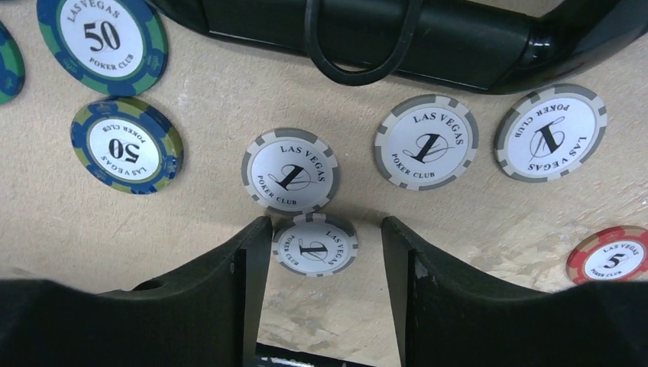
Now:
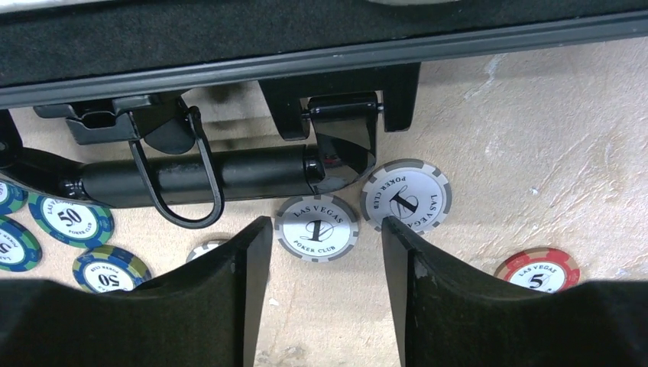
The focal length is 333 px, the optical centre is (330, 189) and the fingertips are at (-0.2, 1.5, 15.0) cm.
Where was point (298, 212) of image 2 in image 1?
[419, 117]
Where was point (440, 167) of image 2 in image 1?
[605, 106]
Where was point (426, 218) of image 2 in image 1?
[559, 163]
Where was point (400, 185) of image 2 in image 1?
[557, 114]
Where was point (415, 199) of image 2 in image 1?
[561, 137]
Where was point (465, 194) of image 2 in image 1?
[606, 147]
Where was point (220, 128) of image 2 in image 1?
out of view
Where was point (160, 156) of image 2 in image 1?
out of view
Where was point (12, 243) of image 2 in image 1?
out of view
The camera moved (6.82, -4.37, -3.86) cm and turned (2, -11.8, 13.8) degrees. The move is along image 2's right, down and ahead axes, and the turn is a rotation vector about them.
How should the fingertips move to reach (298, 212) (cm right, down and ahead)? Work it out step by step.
Same point in image 1: (419, 117)
Lens distortion: small
Without the rotation = (419, 117) rotated by (-2, 11.8, -13.8) degrees = (476, 95)
Parallax in x = 476 - 298 = 178 px
Pixels from centre = 476 - 330 = 146 px
Depth = (focal length * move right - pixels from centre * move ahead) / parallax = (333 * 6.82 - 146 * (-3.86)) / 178 = (2271.06 - (-563.56)) / 178 = 2834.62 / 178 = 15.9 cm
Right of the camera = (x - centre x) * depth / focal length = (298 - 330) * 15.9 / 333 = -1.5 cm
Down from the camera = (y - centre y) * depth / focal length = (212 - 189) * 15.9 / 333 = 1.1 cm
From the fingertips = (right, down, depth) - fingertips = (-1.5, 1.1, 15.9) - (-0.2, 1.5, 15.0) = (-1.3, -0.4, 0.9) cm
If I closed now, would that point be between the fingertips? maybe
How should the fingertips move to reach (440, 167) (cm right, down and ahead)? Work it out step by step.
Same point in image 1: (605, 106)
Lens distortion: small
Without the rotation = (605, 106) rotated by (-2, 11.8, -13.8) degrees = (705, 16)
Parallax in x = 705 - 440 = 265 px
Pixels from centre = 705 - 330 = 375 px
Depth = (focal length * move right - pixels from centre * move ahead) / parallax = (333 * 6.82 - 375 * (-3.86)) / 265 = (2271.06 - (-1447.5)) / 265 = 3718.56 / 265 = 14.0 cm
Right of the camera = (x - centre x) * depth / focal length = (440 - 330) * 14.0 / 333 = 4.6 cm
Down from the camera = (y - centre y) * depth / focal length = (167 - 189) * 14.0 / 333 = -0.9 cm
From the fingertips = (right, down, depth) - fingertips = (4.6, -0.9, 14.0) - (-0.2, 1.5, 15.0) = (4.8, -2.4, -1.0) cm
If I closed now, would that point be between the fingertips? no
